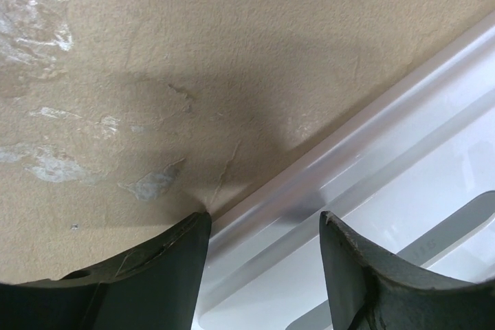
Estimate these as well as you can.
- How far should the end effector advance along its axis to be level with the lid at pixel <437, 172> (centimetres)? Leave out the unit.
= 3.0
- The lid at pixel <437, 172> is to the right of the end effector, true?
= Yes
